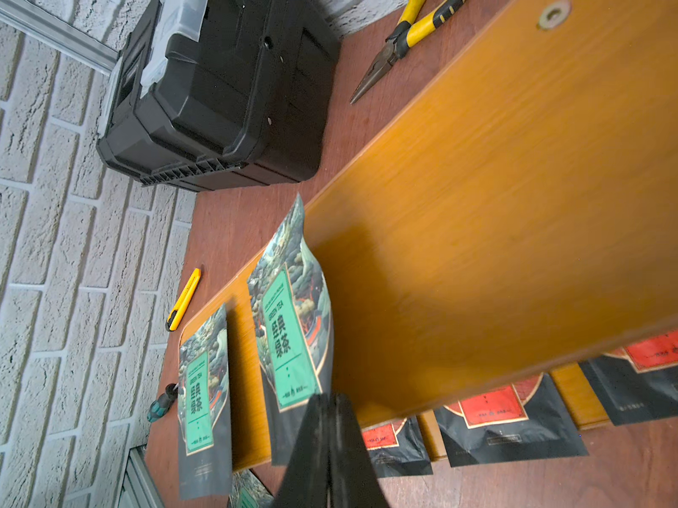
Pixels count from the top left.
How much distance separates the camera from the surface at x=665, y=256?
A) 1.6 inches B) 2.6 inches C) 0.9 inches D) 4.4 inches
B) 2.6 inches
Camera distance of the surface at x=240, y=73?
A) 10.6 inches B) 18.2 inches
A) 10.6 inches
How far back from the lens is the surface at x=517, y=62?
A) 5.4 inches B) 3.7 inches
B) 3.7 inches
